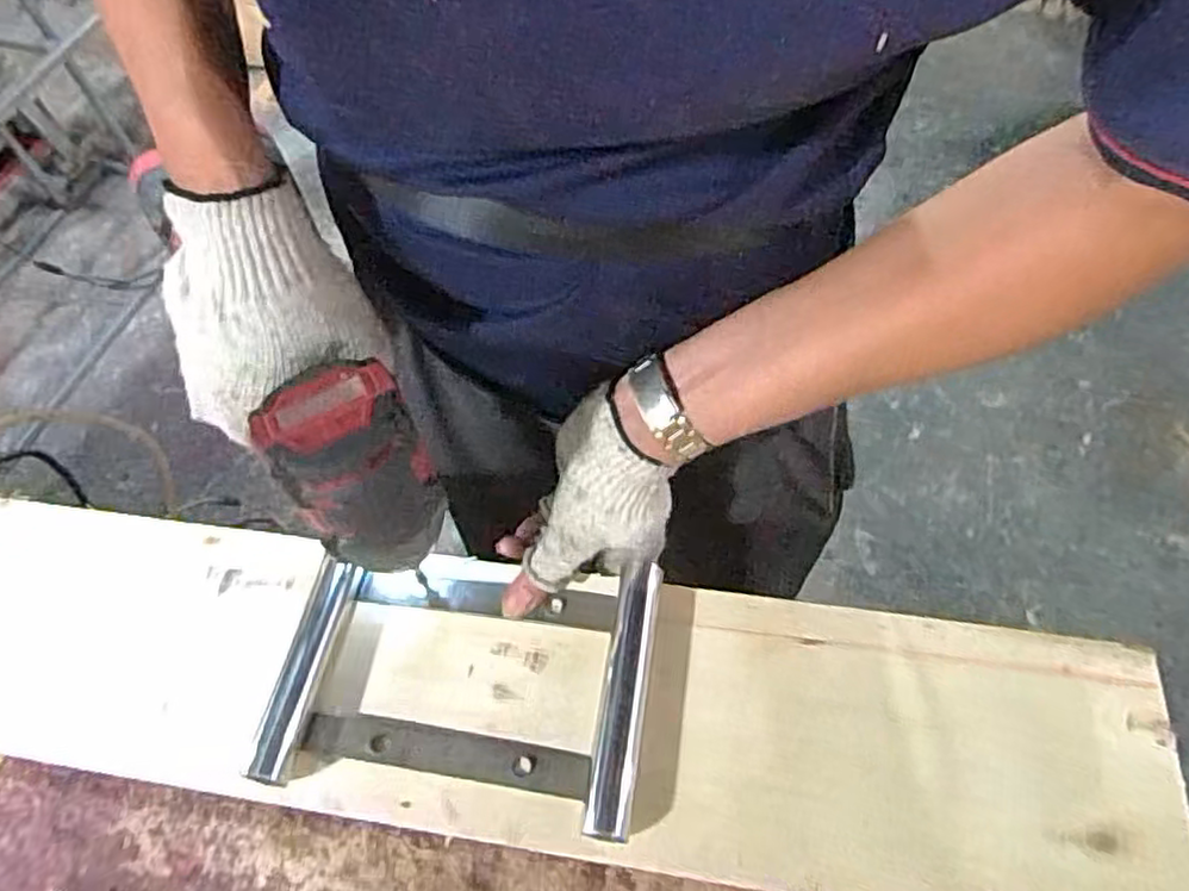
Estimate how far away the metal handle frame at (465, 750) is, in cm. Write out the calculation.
Edges: (267, 701), (647, 698)
Physical size ≈ 20.3 cm
Size in pixels = sqrt((647 - 267)^2 + (701 - 698)^2) = 380 px
Focal length ≈ 790 px
Depth = focal length * physical size / size in pixels = 790 * 20.3 / 380 = 42.2 cm
